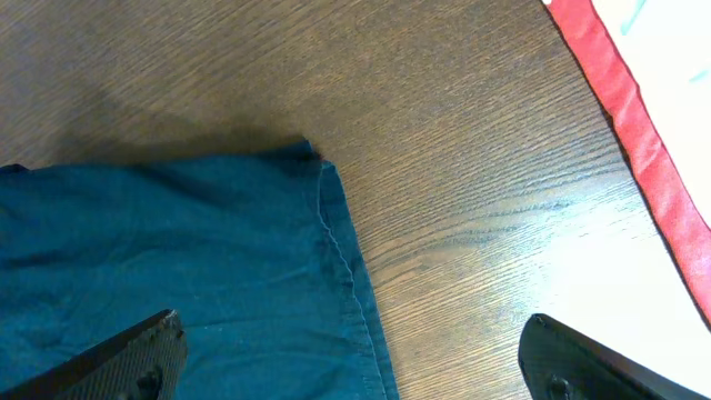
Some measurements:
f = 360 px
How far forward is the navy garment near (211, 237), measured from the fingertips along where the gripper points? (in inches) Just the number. 5.9
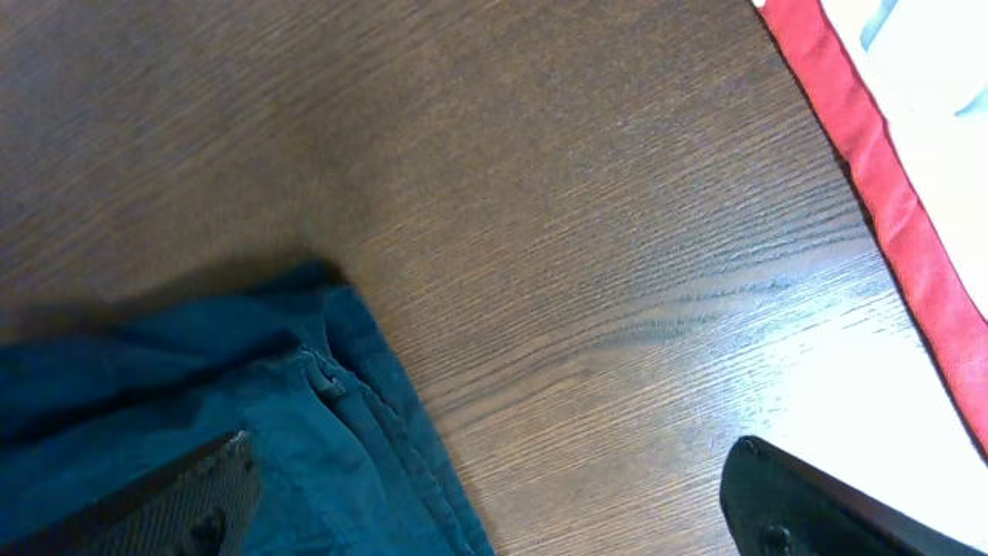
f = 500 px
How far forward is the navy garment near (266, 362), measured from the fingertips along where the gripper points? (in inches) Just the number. 5.6
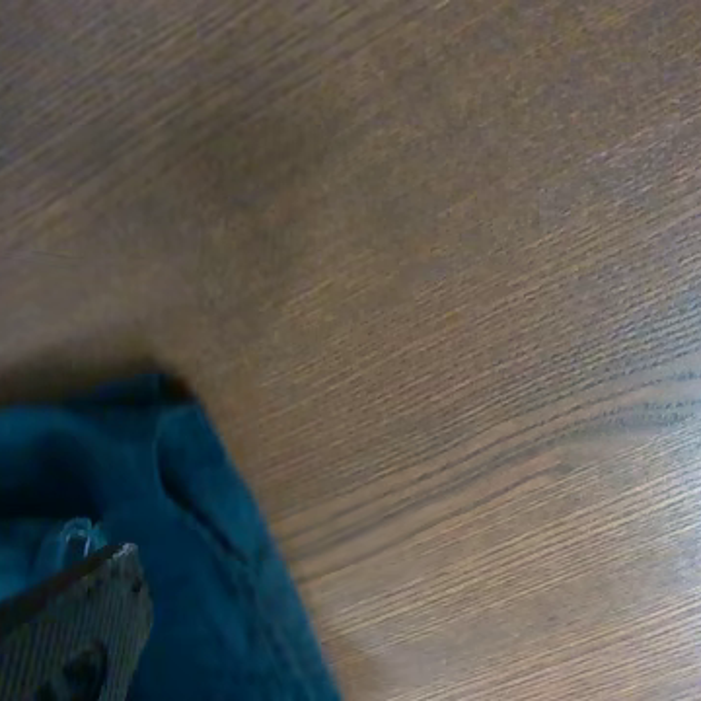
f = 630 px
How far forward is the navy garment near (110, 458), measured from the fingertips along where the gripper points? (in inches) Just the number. 5.7
